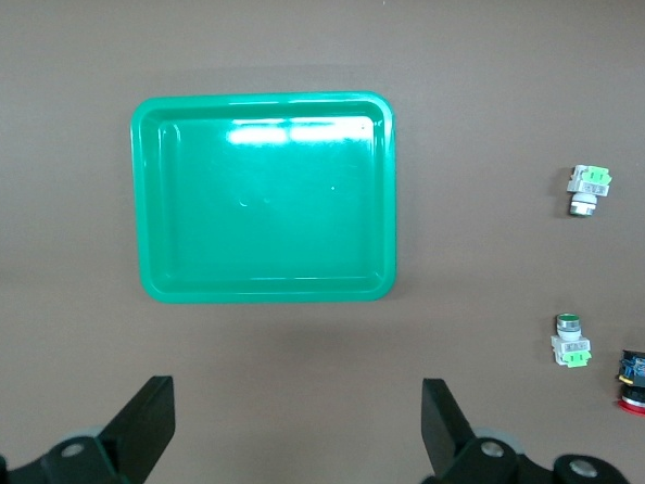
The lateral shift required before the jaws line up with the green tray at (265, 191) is 0.071 m left.
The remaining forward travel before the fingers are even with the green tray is 0.405 m.
